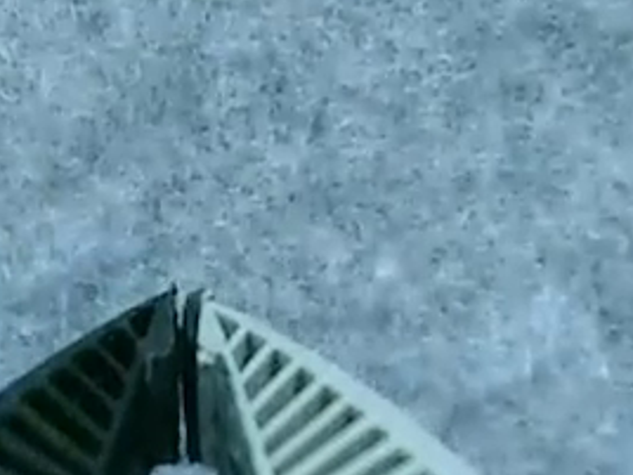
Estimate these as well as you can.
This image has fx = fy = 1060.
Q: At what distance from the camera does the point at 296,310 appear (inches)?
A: 5.2 in.
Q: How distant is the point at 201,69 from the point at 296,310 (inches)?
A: 1.3 in.
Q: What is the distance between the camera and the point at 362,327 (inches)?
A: 5.1 in.
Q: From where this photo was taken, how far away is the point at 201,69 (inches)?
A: 5.2 in.
